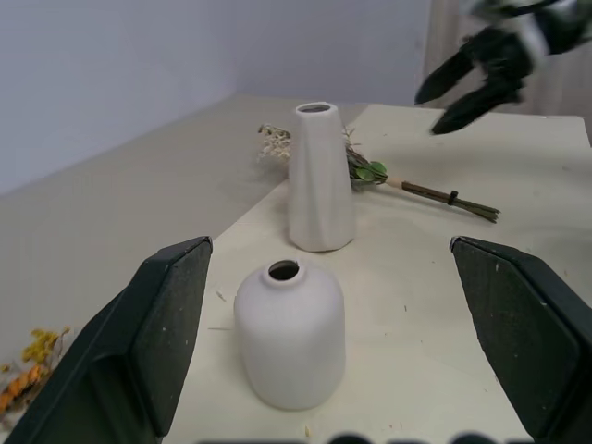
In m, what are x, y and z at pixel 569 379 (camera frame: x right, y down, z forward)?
(0.046, 0.026, 0.061)

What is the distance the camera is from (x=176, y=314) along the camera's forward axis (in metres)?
0.07

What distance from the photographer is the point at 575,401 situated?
2.44 inches

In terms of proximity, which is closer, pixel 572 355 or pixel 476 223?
pixel 572 355

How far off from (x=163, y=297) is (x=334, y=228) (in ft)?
1.01

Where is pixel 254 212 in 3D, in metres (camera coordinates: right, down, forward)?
(-0.053, -0.016, 0.464)

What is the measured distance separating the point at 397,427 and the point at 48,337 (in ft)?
0.94

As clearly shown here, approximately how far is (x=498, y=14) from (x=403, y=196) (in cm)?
21.3

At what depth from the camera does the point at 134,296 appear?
0.07m

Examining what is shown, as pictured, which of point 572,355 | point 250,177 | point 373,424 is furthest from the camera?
point 250,177

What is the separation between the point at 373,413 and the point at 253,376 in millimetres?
82

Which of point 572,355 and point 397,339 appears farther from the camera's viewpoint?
point 397,339

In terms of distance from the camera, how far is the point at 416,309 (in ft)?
1.01

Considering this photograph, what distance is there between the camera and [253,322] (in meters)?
0.21

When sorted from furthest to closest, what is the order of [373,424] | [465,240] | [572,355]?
[373,424] > [465,240] > [572,355]

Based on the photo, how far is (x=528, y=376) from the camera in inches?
2.78

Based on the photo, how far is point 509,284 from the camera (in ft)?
0.25

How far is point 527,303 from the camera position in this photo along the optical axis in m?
0.07

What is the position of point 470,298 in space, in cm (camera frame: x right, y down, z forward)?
(4.5, 1.9, 9.4)

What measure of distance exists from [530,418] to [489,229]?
1.181 ft

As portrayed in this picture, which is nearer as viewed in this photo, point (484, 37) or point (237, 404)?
point (237, 404)

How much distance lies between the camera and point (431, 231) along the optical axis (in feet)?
1.30

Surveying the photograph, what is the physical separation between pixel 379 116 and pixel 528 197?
384mm
